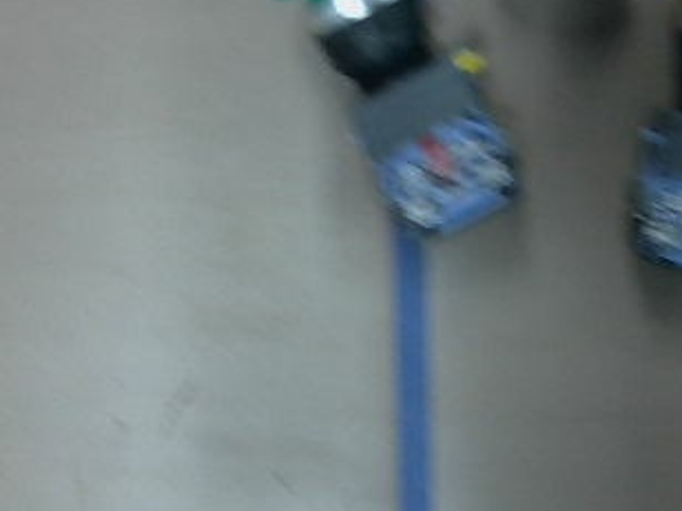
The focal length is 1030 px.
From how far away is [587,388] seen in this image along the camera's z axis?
0.978 feet

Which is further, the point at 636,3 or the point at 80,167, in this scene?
the point at 80,167

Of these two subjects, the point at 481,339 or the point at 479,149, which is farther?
the point at 481,339

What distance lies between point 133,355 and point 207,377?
22 millimetres

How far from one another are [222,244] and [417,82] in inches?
3.10

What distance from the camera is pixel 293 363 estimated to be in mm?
305

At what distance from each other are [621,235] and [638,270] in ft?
0.04

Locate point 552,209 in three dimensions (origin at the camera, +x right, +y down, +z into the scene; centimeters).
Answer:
(6.1, -1.3, 29.1)

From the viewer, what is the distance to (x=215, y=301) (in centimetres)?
30.4

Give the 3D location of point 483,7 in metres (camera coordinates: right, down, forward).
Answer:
(0.040, -0.070, 0.283)

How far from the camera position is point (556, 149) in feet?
0.94

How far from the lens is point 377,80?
26.4 cm

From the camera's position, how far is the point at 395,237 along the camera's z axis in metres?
0.30

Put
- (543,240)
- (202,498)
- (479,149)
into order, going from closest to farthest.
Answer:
1. (479,149)
2. (543,240)
3. (202,498)

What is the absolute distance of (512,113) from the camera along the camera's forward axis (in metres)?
0.29

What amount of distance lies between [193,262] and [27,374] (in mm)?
60

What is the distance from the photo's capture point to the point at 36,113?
30.0 centimetres

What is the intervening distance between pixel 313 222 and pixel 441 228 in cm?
4.6

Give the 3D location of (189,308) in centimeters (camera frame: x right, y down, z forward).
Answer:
(-4.4, 1.5, 30.5)

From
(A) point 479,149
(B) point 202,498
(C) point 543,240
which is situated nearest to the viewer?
(A) point 479,149

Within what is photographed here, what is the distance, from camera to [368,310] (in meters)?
0.30

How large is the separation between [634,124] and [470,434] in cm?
10.2

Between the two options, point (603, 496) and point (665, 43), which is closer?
point (665, 43)
